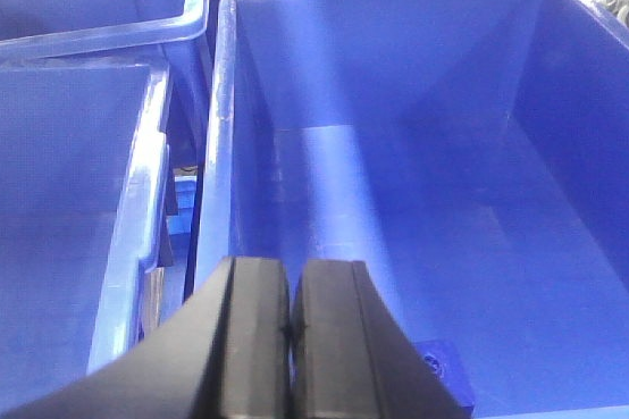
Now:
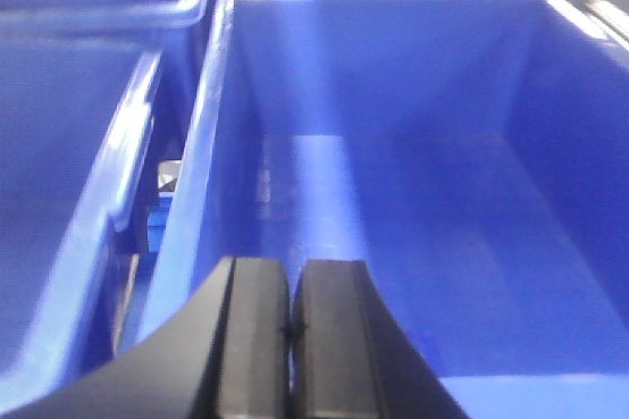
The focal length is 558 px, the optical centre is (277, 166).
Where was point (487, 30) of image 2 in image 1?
[493, 12]
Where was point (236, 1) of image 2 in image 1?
[238, 0]
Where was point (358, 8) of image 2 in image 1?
[361, 0]
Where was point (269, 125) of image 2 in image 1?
[279, 119]
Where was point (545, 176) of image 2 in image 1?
[556, 158]
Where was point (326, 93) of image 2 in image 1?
[334, 85]
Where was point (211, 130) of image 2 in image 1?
[227, 158]
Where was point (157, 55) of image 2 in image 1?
[166, 70]
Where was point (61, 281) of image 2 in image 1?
[101, 334]
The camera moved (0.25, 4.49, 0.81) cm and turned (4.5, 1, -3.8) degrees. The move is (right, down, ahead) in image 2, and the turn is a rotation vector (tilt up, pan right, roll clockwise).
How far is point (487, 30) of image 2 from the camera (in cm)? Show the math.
Same point in image 1: (493, 12)
Lens distortion: small
With the camera's turn undone = (493, 12) rotated by (-4.5, -1, 3.8) degrees = (486, 73)
Disparity in y = 73 - 30 = 43 px
Pixels from centre = 73 - 166 = -93 px
Depth = (focal length × move down - pixels from centre × move ahead) / disparity = (558 × 4.49 - (-93) × 0.81) / 43 = (2505.42 - (-75.33)) / 43 = 2580.75 / 43 = 60.0 cm
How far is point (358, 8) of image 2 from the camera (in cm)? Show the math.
Same point in image 1: (361, 0)
Lens distortion: small
With the camera's turn undone = (361, 0) rotated by (-4.5, -1, 3.8) degrees = (359, 52)
Disparity in y = 52 - 8 = 44 px
Pixels from centre = 52 - 166 = -114 px
Depth = (focal length × move down - pixels from centre × move ahead) / disparity = (558 × 4.49 - (-114) × 0.81) / 44 = (2505.42 - (-92.34)) / 44 = 2597.76 / 44 = 59.0 cm
